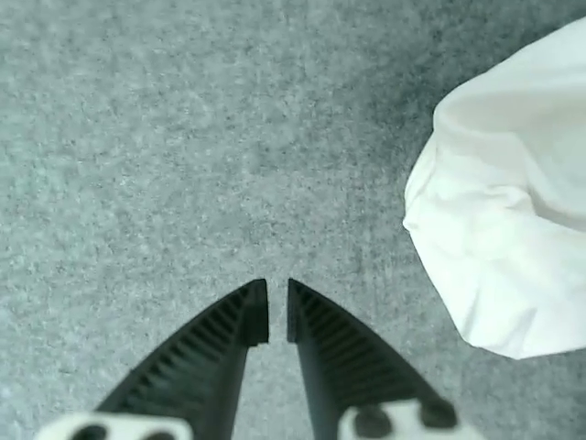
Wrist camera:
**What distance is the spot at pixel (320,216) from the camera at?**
24.4 cm

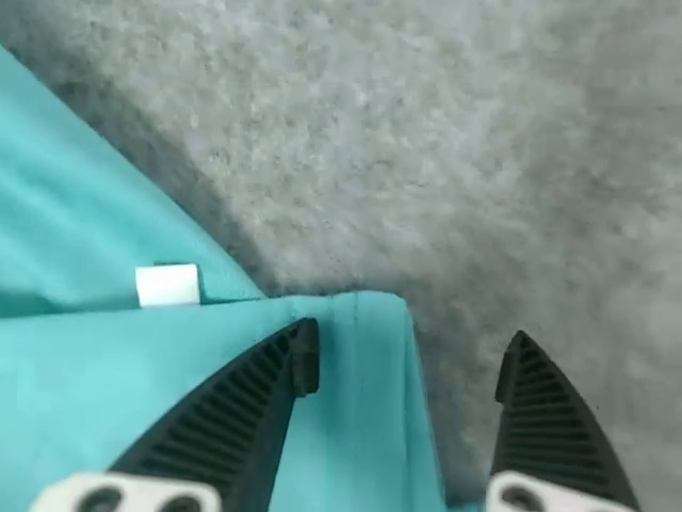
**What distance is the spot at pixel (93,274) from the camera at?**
11.9 cm

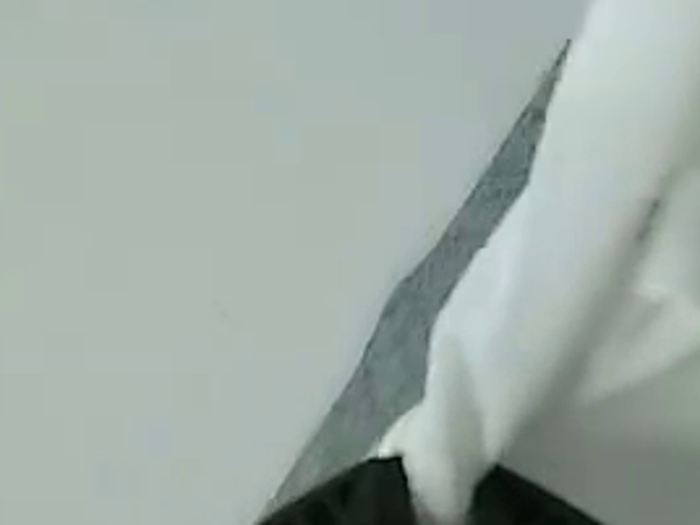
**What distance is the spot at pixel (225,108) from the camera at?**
40.8 cm

